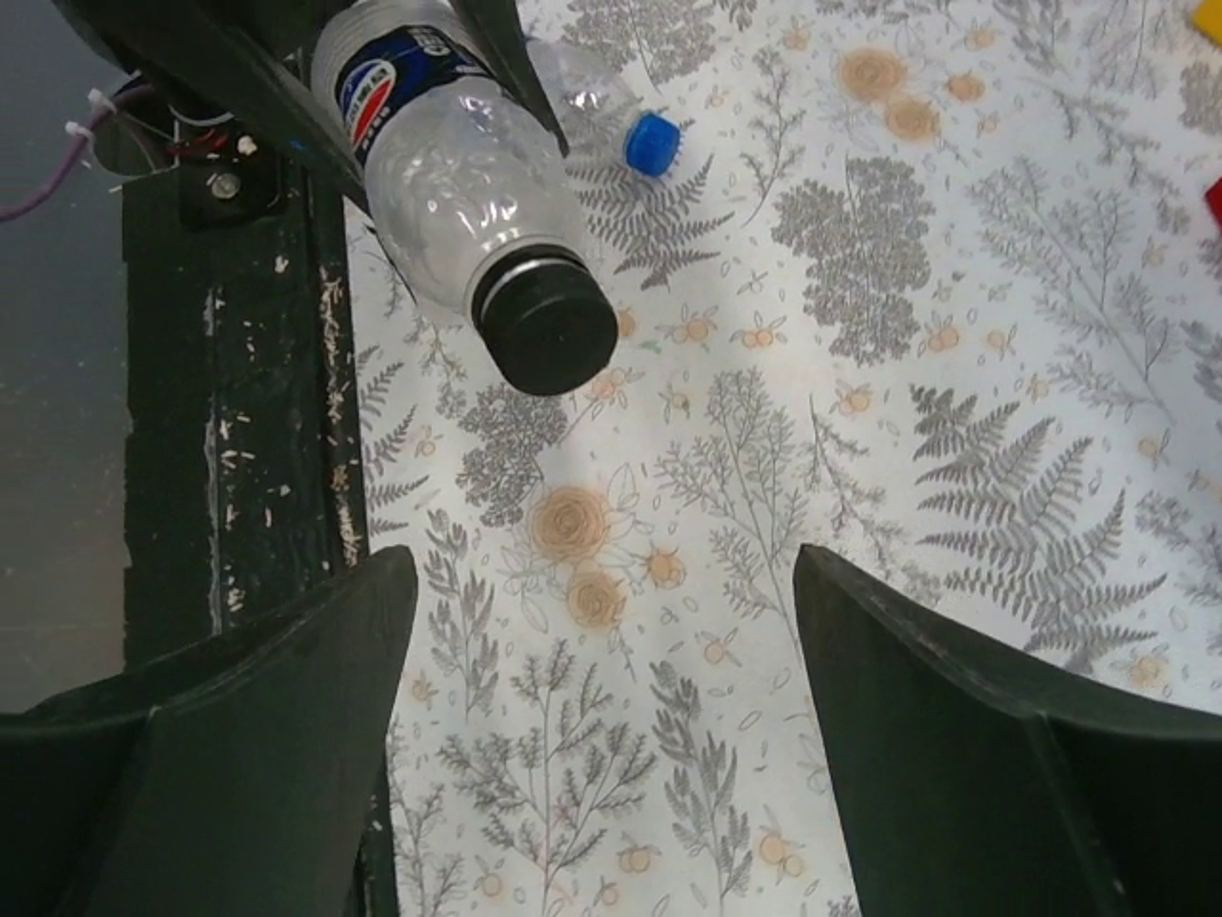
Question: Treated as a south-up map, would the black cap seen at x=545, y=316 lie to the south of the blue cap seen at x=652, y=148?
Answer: no

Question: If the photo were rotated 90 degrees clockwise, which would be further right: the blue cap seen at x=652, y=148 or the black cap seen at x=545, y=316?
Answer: the blue cap

